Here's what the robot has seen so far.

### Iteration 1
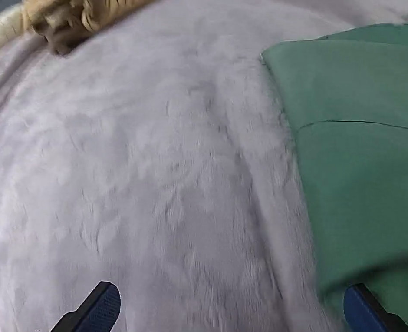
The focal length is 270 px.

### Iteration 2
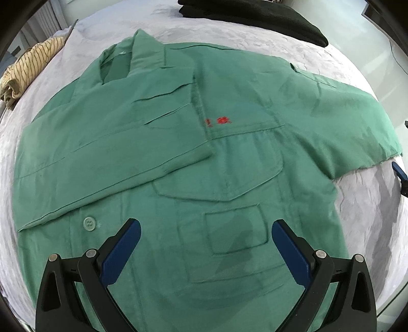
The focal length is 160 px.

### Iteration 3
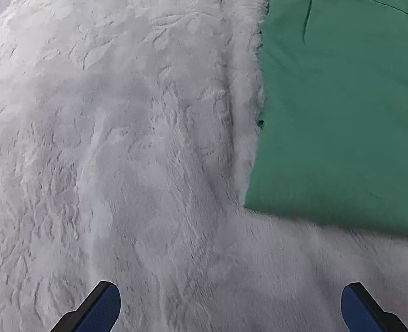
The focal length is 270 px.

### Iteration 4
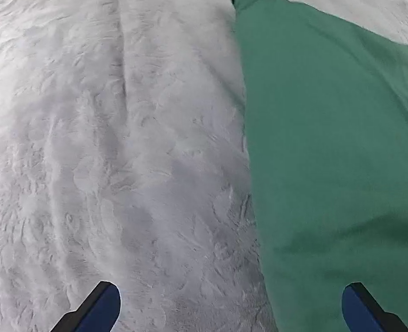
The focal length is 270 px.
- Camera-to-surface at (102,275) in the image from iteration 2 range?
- About 5.5 cm
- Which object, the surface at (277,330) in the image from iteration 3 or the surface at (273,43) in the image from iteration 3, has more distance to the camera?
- The surface at (273,43) in the image from iteration 3
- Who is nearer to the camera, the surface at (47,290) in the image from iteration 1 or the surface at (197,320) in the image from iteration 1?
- The surface at (197,320) in the image from iteration 1
